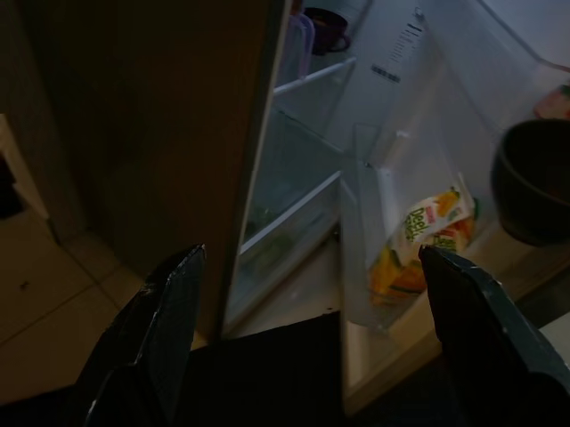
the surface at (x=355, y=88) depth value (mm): 763
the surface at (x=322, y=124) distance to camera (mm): 854
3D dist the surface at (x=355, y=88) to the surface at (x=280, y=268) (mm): 442
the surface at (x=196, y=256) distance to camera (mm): 103
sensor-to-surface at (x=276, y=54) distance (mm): 297
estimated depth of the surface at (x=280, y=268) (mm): 849
